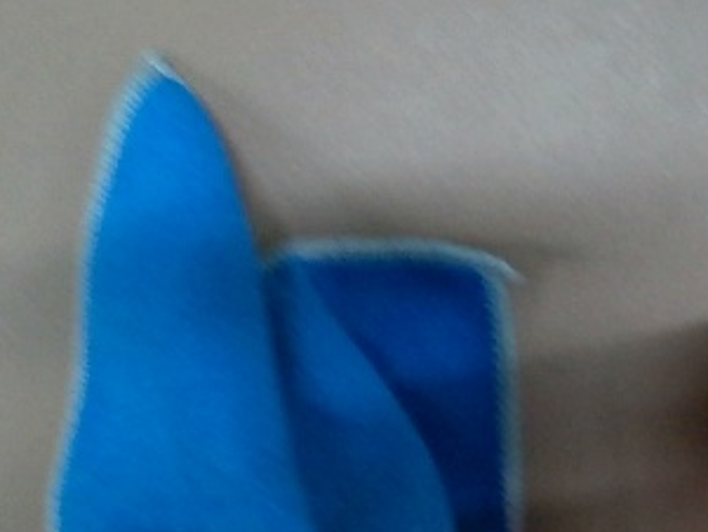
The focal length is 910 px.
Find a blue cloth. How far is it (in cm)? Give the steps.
Pixel: (285, 476)
Edges: (76, 368), (514, 428)
Apparent size = √((514 - 76)² + (428 - 368)²) = 442 px
Physical size ≈ 12.8 cm
Depth = focal length · physical size / apparent size = 910 · 12.8 / 442 = 26.4 cm
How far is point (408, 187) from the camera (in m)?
0.262
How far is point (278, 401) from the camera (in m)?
0.255
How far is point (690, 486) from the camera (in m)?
0.277
